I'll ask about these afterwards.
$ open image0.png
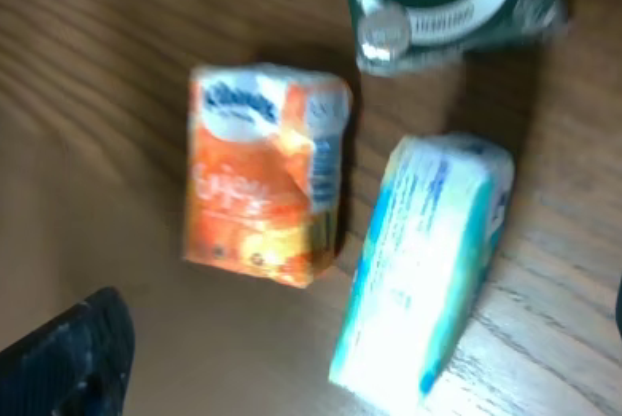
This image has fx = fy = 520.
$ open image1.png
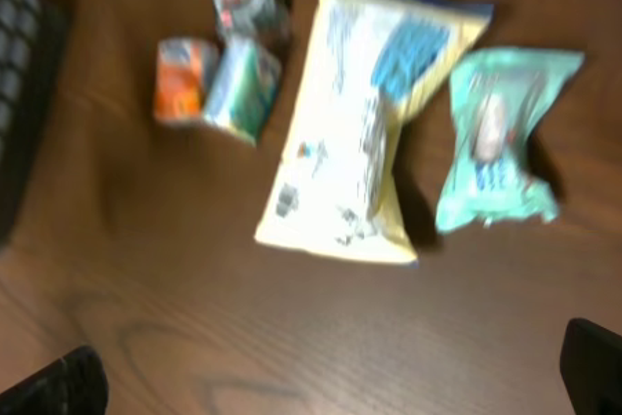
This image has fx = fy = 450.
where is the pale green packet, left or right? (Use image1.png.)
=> right
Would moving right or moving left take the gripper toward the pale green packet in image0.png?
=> right
